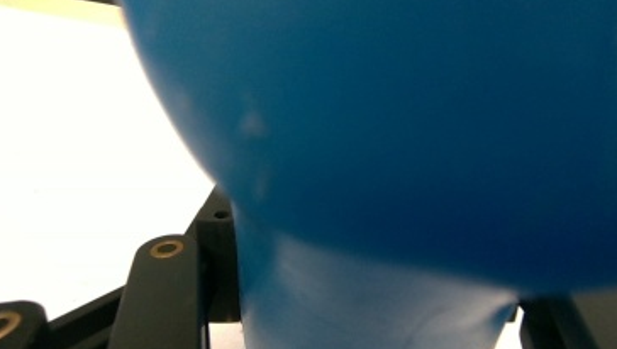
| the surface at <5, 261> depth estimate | 17.7 cm |
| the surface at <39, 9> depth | 40.3 cm |
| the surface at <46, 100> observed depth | 27.5 cm |
